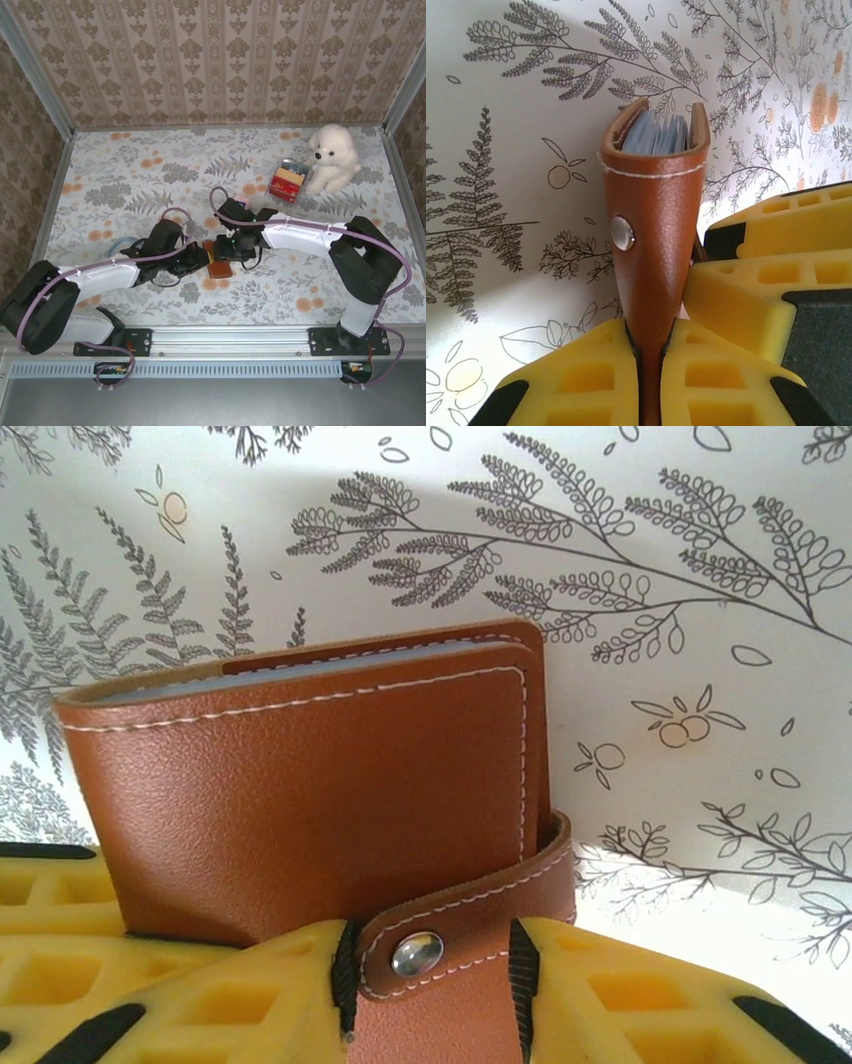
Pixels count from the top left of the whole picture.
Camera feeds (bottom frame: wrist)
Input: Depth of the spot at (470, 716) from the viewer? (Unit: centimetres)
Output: The camera is 8.3 centimetres from the spot at (470, 716).
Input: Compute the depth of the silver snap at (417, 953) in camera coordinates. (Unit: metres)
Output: The depth is 0.088 metres.
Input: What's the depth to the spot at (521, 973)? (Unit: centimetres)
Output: Looks like 8.6 centimetres.
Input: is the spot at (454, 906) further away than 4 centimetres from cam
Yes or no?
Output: Yes
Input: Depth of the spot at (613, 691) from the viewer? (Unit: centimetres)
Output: About 10.2 centimetres from the camera.
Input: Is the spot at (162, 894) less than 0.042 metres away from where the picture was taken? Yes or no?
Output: No
